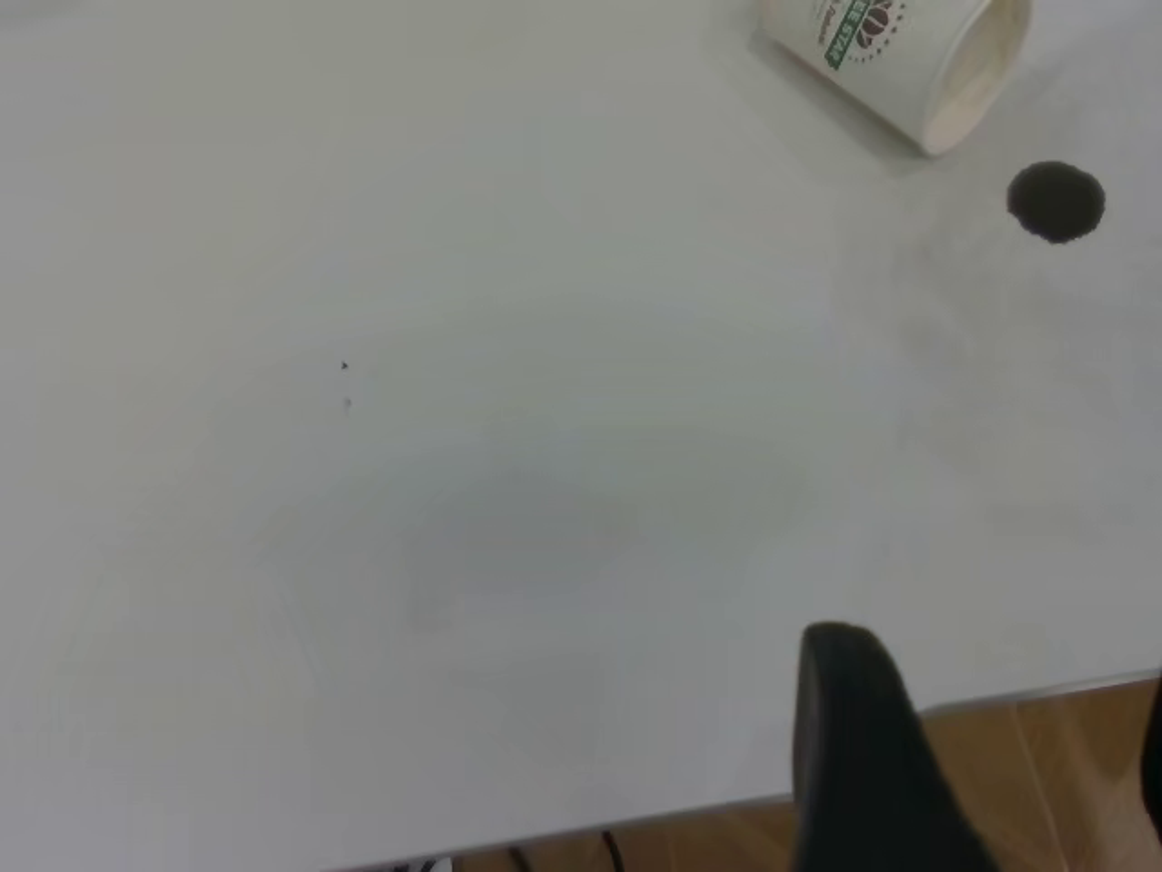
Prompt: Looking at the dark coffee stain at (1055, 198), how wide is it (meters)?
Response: About 0.048m.

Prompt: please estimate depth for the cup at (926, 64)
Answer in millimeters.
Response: About 543mm.

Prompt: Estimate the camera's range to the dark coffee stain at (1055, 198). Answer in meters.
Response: About 0.588m.

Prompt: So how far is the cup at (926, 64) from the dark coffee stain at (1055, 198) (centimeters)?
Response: About 10.8cm.

